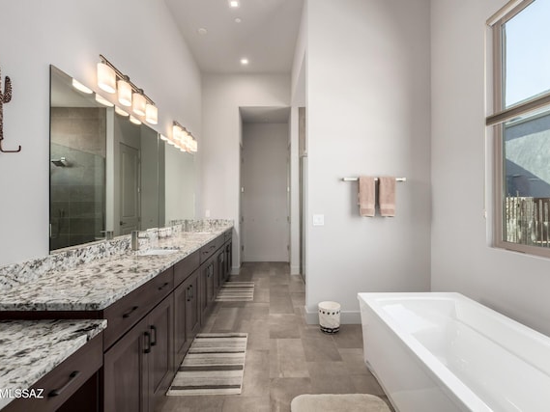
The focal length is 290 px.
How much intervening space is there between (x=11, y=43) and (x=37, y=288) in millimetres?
1137

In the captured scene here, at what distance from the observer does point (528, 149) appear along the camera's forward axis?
1.99 meters

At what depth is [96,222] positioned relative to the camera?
195cm

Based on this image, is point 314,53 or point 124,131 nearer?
point 124,131

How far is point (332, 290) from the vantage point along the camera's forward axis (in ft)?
9.92

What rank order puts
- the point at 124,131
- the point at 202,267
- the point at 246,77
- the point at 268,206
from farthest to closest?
the point at 268,206
the point at 246,77
the point at 202,267
the point at 124,131

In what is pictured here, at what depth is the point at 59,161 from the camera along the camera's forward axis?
161cm

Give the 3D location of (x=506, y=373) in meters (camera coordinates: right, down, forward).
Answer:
(1.29, 0.94, 1.65)

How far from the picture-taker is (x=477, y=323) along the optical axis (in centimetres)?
194

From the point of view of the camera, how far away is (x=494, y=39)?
2.21 meters

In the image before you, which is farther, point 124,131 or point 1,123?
point 124,131

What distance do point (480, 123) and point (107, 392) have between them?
9.52 feet

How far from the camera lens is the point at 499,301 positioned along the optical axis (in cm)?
212

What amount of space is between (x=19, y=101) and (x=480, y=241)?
3.12m

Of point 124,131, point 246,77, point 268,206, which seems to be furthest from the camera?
point 268,206

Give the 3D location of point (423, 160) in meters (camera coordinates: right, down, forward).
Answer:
(1.55, -0.47, 3.05)

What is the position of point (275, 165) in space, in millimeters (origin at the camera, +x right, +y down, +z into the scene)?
(16, -883, 6291)

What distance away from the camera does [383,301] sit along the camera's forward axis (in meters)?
2.11

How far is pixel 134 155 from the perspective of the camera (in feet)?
8.41

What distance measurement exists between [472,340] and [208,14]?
4248 millimetres

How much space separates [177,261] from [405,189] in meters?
2.37

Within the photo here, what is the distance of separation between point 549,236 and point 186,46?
4581 mm

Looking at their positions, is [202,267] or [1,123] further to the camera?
[202,267]
